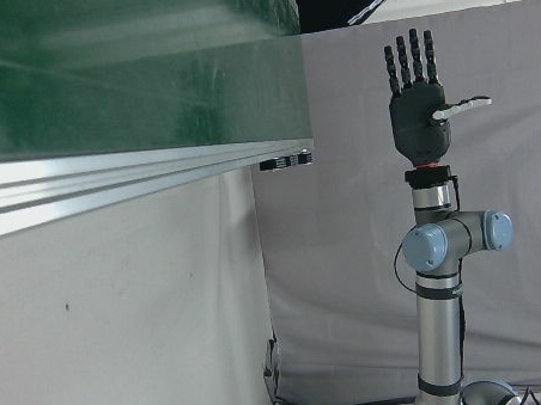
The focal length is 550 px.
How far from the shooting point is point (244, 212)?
1.352 m

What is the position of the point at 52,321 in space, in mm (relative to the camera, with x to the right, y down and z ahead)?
(-197, 108, 509)

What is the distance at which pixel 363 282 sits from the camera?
1.468 meters

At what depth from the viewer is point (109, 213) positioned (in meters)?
0.643

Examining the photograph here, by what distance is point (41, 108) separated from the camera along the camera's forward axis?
16.6 centimetres

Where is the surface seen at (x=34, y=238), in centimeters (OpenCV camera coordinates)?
(-20.8, 3.2, 49.6)

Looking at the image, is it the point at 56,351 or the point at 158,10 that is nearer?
the point at 158,10

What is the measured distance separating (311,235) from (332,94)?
1.224ft

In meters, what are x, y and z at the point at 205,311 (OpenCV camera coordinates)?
(-0.111, 0.186, 0.947)

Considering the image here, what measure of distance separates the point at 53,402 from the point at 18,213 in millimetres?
408

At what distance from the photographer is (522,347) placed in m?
1.414

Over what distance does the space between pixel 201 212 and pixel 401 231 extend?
64.5cm

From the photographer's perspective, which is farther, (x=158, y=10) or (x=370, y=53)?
(x=370, y=53)

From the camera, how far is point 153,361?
2.349 ft

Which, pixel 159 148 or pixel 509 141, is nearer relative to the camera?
pixel 159 148

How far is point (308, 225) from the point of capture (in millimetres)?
1465

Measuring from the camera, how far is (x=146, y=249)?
0.730m

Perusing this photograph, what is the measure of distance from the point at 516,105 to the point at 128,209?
1.050m

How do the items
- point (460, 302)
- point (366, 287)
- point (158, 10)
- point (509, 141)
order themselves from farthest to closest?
point (366, 287) > point (509, 141) > point (460, 302) > point (158, 10)

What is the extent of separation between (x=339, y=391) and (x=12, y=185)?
145.6 centimetres

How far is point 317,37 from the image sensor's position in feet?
4.589

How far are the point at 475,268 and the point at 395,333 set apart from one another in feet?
0.909

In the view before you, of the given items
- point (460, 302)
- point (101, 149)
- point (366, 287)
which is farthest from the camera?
point (366, 287)
